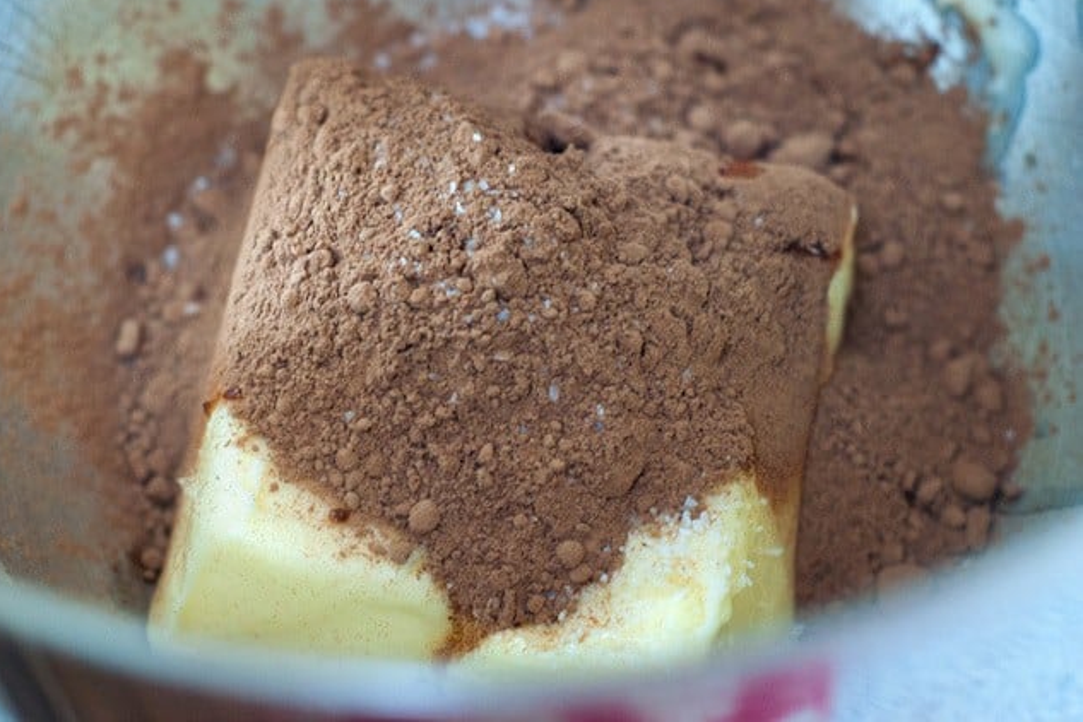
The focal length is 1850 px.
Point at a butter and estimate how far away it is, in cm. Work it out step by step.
Location: (402, 608)
Edges: (166, 572), (787, 567)
Span in pixels = √((787 - 166)² + (572 - 567)²) = 621 px
True span ≈ 7.5 cm
Depth = focal length × true span / span in pixels = 1850 × 7.5 / 621 = 22.3 cm
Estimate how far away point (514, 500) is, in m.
0.223
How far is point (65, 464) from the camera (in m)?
0.251
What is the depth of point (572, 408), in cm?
22.3
